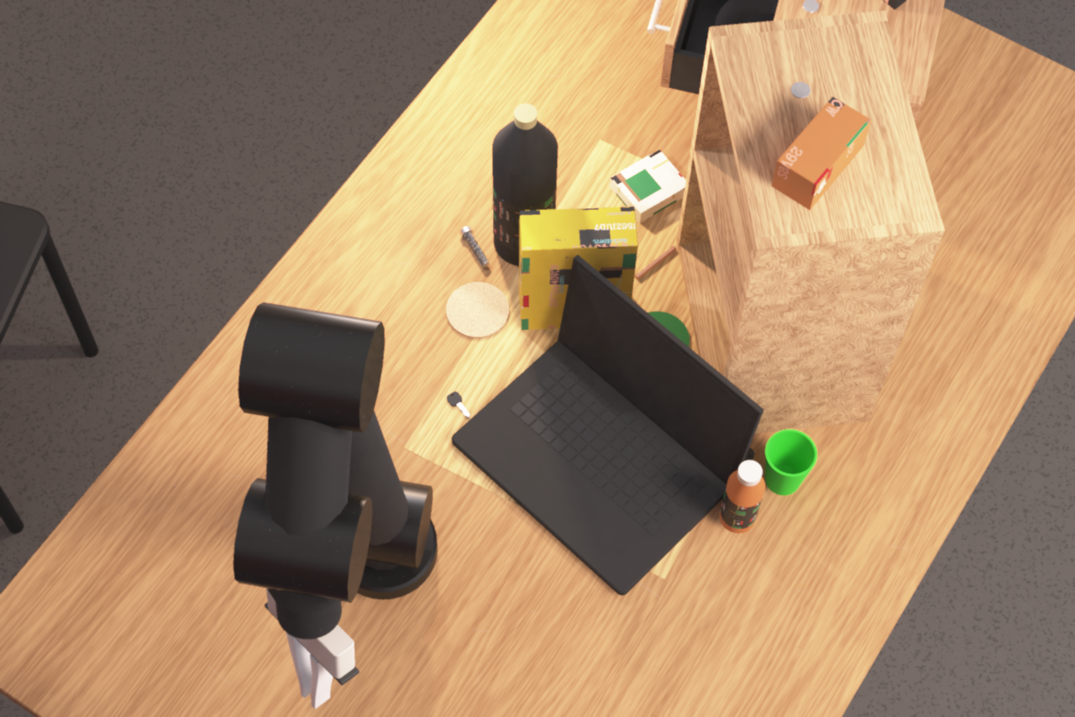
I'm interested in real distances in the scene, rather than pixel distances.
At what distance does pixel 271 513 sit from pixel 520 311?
86.1 cm

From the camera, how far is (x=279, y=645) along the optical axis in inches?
91.45

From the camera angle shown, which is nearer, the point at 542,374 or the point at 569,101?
the point at 542,374

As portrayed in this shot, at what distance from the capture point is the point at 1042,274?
2.599 metres

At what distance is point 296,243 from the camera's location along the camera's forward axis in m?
2.605

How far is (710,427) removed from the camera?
2364mm

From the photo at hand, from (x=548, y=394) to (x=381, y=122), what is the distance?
4.745 ft

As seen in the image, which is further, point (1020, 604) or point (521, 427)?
point (1020, 604)

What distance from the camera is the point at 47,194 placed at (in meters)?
3.685

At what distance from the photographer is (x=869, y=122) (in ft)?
6.756

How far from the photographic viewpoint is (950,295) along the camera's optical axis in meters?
2.580

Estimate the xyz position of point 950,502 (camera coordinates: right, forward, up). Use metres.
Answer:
(0.552, 2.429, -0.193)

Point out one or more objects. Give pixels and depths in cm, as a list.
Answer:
- laptop (613, 434): 245.5 cm

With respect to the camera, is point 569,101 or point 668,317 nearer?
point 668,317

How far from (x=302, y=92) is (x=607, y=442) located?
1.628m

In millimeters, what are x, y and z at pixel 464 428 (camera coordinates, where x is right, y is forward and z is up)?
(-99, 2457, -95)

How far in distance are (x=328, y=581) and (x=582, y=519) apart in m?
0.702

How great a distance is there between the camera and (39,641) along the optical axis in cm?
232.1
